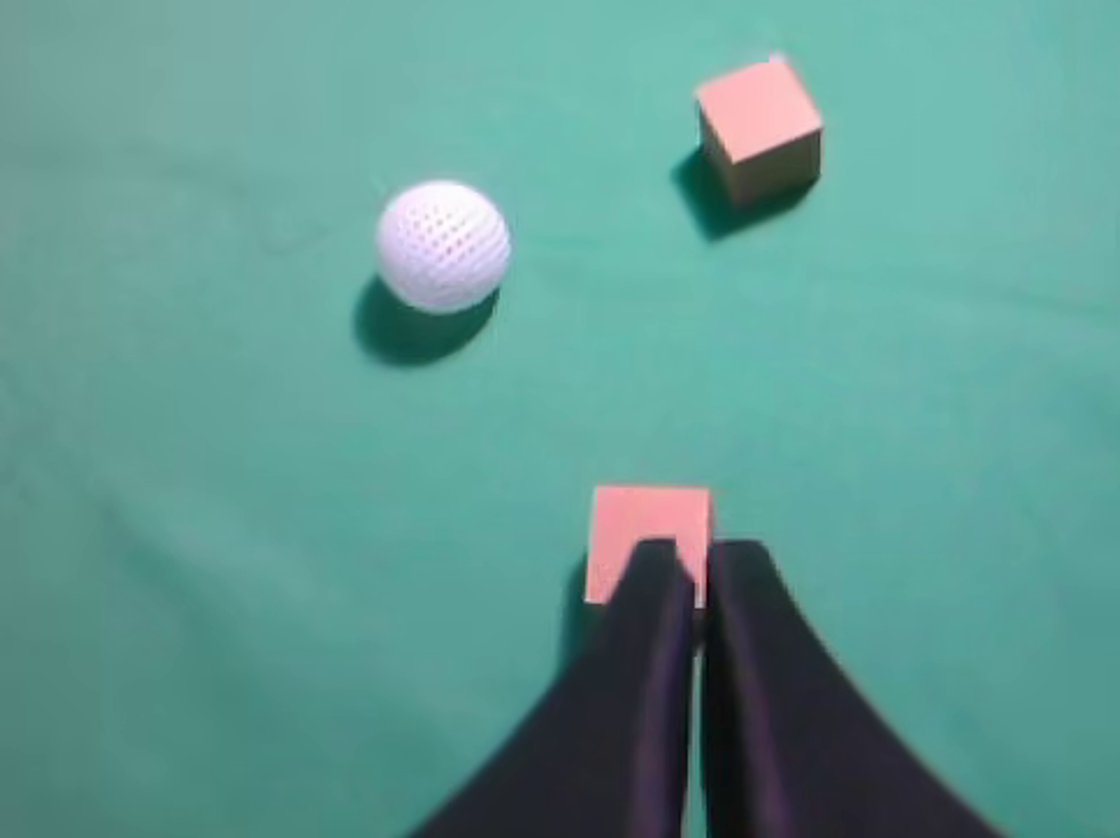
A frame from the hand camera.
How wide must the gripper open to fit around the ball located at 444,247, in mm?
approx. 39 millimetres
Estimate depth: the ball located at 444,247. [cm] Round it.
approx. 33 centimetres
